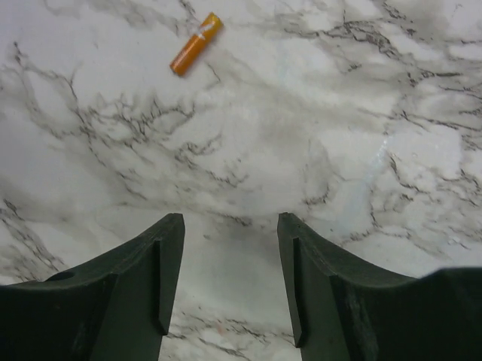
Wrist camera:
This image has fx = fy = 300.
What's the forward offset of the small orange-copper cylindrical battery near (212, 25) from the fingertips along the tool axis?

11.0 cm forward.

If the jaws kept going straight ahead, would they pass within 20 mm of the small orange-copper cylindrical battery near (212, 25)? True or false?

false

